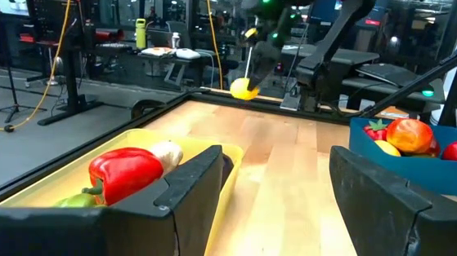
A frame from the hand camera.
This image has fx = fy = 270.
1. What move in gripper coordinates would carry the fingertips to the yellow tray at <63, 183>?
25.4 centimeters left, 14.5 centimeters down, 18.6 centimeters forward
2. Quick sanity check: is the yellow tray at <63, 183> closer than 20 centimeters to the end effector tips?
No
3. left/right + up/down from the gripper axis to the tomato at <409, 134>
26.7 centimeters right, 14.1 centimeters down
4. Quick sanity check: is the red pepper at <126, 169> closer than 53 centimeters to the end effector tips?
Yes
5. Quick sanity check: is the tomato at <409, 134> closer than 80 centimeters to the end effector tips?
Yes
